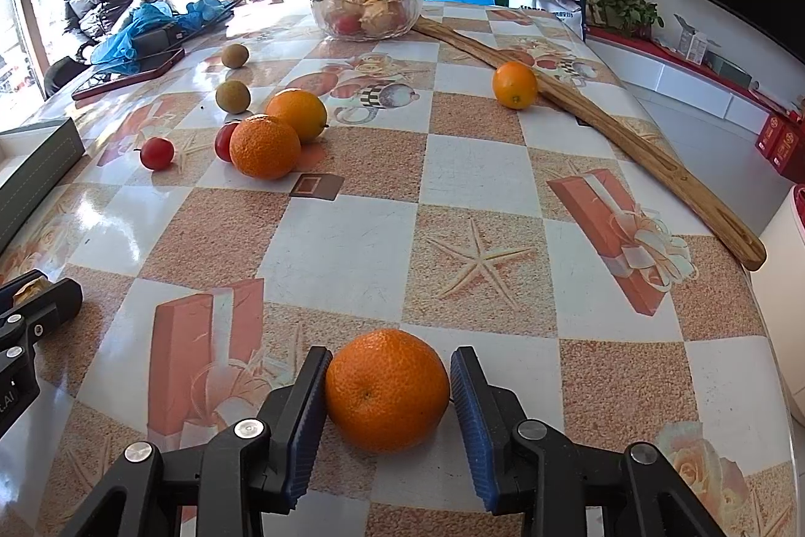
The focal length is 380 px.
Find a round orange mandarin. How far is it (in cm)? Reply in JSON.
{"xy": [387, 389], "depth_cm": 9.3}
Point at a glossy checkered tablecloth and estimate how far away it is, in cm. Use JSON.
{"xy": [481, 173], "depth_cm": 19.9}
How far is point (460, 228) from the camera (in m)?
0.171
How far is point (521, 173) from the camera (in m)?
0.200
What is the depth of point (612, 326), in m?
0.137
